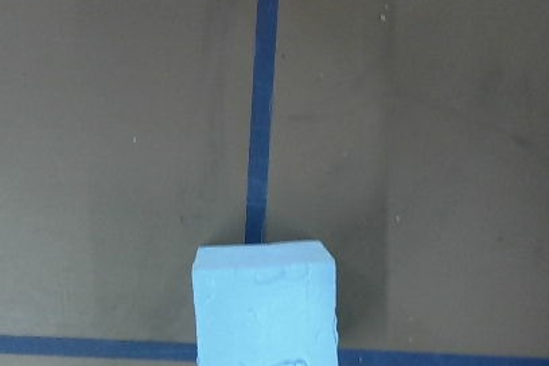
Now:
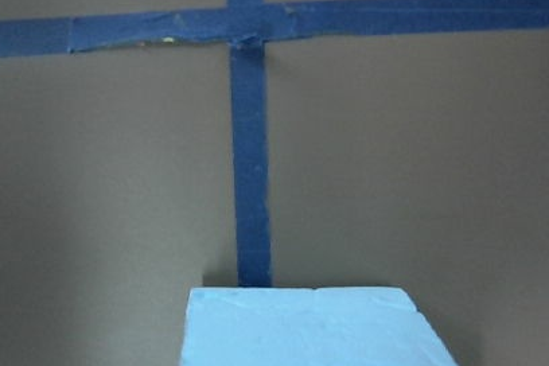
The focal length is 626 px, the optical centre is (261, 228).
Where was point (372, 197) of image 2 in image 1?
out of view
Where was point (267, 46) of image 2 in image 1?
out of view
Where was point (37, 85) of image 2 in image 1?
out of view
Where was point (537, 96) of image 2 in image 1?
out of view
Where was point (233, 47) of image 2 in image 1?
out of view
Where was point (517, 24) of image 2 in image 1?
out of view
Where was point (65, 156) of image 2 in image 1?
out of view
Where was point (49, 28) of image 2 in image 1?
out of view
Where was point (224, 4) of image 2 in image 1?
out of view
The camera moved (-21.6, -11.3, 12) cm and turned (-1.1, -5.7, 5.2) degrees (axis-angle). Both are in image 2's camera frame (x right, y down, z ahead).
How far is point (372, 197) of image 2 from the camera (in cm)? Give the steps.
In image 1: out of view, so can't triangulate
Depth by eye: about 18.0 cm
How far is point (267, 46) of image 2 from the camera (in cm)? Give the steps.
In image 1: out of view, so can't triangulate
Depth by eye: about 17.5 cm
